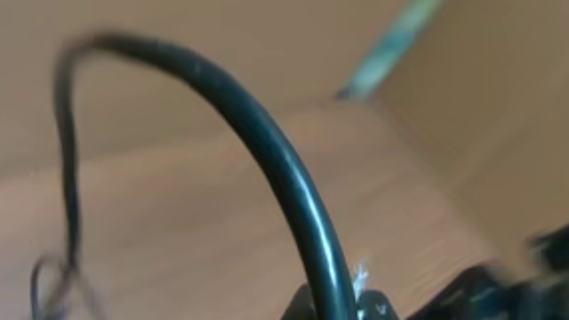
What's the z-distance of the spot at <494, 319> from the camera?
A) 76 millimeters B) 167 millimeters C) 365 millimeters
C

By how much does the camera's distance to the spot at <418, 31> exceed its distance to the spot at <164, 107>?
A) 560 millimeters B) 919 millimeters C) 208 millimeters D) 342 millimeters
C

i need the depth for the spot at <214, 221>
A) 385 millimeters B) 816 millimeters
B

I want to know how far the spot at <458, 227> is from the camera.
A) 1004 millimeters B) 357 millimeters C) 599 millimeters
A

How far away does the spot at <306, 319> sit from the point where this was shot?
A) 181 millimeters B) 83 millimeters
B

